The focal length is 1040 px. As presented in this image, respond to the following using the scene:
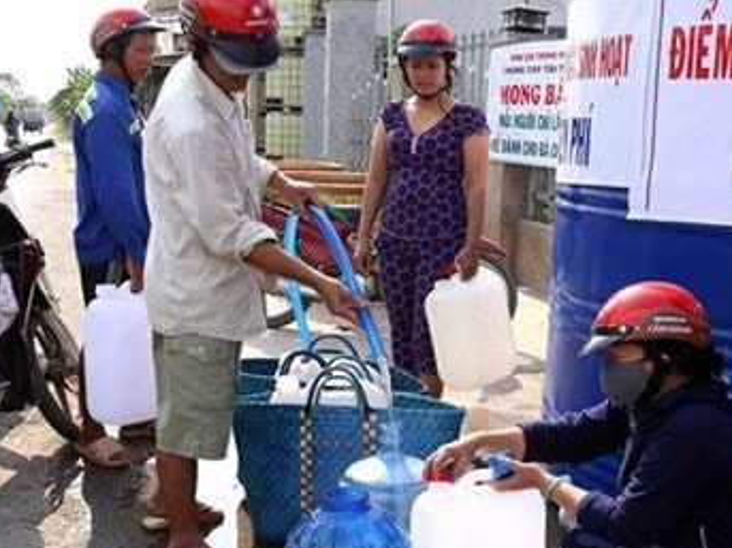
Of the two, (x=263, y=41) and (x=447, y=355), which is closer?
(x=263, y=41)

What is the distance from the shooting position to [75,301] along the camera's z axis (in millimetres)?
8106

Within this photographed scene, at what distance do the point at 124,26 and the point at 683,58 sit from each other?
216 cm

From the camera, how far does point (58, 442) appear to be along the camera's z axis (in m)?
4.79

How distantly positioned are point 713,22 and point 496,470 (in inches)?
58.3

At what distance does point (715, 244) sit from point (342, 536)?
144 cm

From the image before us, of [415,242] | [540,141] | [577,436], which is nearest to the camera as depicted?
[577,436]

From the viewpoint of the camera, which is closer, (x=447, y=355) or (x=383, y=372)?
(x=383, y=372)

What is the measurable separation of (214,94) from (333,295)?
0.69 metres

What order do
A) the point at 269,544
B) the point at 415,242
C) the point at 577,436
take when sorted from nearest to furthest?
the point at 577,436 < the point at 269,544 < the point at 415,242

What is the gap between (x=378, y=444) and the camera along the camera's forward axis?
10.4 feet

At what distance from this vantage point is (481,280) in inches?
165

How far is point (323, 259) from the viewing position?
728 cm

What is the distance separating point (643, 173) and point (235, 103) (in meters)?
1.29

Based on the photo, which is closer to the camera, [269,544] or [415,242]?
[269,544]

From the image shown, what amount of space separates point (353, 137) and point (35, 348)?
9068 mm

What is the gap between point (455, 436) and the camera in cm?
325

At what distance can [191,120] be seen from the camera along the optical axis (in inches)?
119

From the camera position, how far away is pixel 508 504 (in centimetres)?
269

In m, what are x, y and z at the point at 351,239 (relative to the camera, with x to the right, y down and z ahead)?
(-0.10, -0.24, 7.24)

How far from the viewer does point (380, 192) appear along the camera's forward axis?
4.54 metres

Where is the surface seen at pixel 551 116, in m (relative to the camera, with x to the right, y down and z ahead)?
(1.43, -1.21, 7.96)

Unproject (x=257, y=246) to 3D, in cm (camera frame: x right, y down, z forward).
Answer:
(-31, -8, 303)
